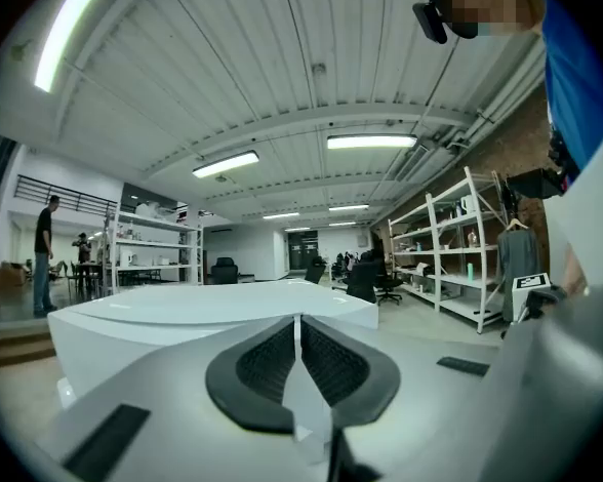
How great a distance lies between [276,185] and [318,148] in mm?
1438

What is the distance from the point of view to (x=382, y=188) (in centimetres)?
344.3

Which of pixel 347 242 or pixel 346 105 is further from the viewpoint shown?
pixel 347 242

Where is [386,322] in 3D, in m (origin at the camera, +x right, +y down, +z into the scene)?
(1.320, 1.264, 2.069)

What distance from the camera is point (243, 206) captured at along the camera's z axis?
13.455ft

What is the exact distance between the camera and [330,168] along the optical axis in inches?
111.58

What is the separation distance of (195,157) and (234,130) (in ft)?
2.412

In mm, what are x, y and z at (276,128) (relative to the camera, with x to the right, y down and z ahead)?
(-292, -1351, 1591)

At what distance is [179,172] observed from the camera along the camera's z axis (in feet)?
7.451

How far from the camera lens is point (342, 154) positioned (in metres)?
2.382

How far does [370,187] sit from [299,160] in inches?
77.58

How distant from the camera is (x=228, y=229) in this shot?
15.268 ft

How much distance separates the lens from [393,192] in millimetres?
3679

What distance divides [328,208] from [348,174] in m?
1.334

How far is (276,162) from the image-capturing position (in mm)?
2546

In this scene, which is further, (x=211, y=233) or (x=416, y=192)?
(x=211, y=233)

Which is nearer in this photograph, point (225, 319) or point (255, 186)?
point (225, 319)

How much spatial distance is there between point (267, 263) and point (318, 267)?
2.064 metres

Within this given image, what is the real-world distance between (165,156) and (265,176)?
1874mm

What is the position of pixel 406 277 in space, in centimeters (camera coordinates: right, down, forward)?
(283.4, 97.8, 365.7)

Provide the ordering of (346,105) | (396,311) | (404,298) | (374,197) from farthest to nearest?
(374,197) > (404,298) > (396,311) > (346,105)

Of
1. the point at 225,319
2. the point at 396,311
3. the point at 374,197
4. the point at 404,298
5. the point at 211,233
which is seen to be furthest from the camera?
the point at 211,233

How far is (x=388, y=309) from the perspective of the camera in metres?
2.562
